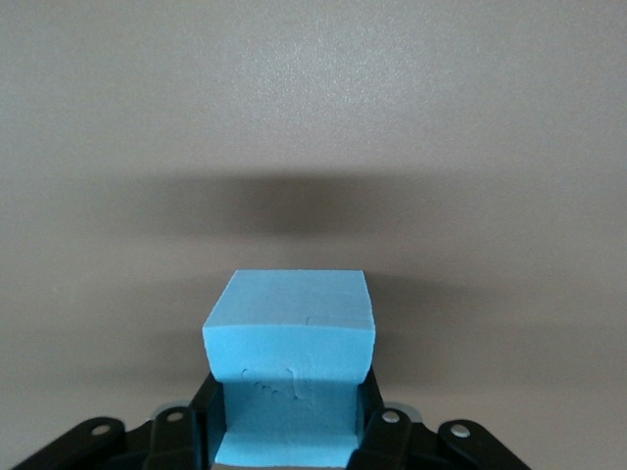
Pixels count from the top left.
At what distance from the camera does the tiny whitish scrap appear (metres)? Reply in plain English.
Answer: I'd need a view that shows the tiny whitish scrap, and this one doesn't.
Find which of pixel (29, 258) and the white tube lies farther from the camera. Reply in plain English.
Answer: I'd need a view that shows the white tube, and this one doesn't.
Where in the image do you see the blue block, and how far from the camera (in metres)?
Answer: (291, 343), 0.128 m
